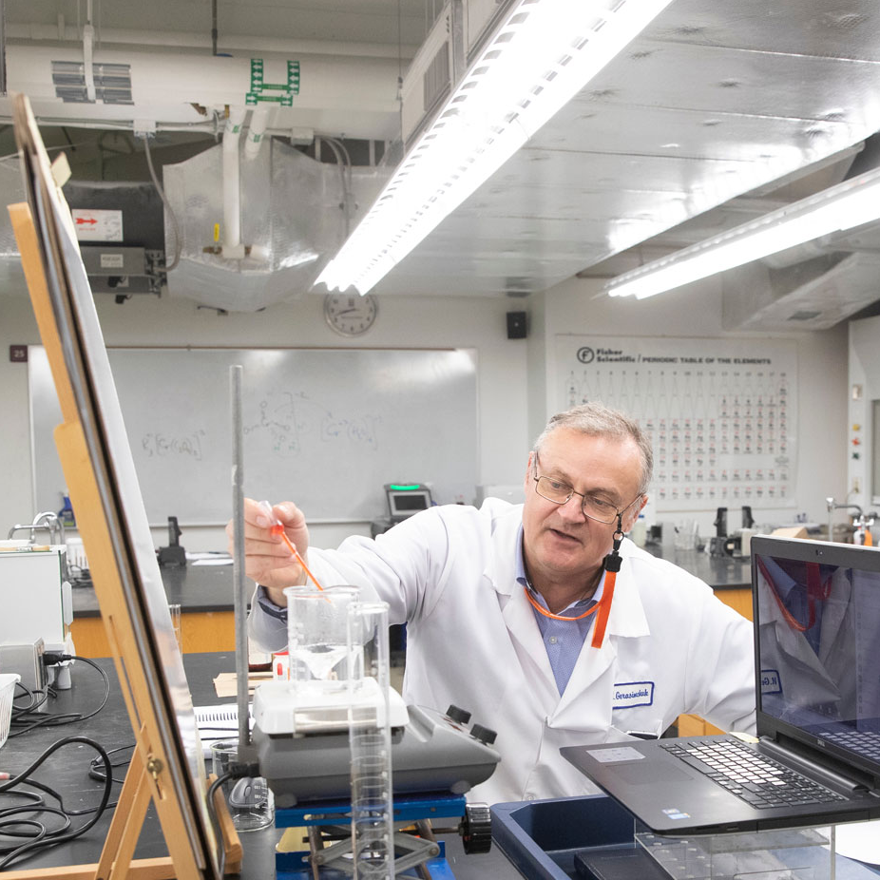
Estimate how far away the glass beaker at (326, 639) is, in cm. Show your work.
Edges: (310, 586), (310, 680)
True size ≈ 10.2 cm
Size in the image = 680 - 586 = 94 px
Focal length ≈ 1000 px
Distance = focal length × true size / size in the image = 1000 × 10.2 / 94 = 108.5 cm
